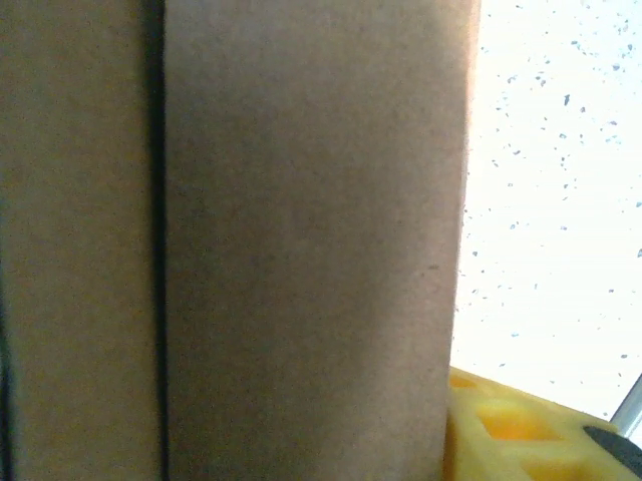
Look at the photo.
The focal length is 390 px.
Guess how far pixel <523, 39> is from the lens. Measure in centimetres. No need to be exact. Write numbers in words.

twenty centimetres

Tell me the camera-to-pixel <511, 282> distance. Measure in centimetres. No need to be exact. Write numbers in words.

twenty-one centimetres

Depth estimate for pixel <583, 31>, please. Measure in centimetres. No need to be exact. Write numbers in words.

nineteen centimetres

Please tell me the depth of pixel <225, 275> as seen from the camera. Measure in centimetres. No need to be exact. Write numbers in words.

six centimetres

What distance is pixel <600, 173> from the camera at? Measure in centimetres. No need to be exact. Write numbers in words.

nineteen centimetres

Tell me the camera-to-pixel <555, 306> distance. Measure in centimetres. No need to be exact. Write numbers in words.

twenty centimetres

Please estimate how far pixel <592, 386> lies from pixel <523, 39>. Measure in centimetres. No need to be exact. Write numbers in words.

eighteen centimetres

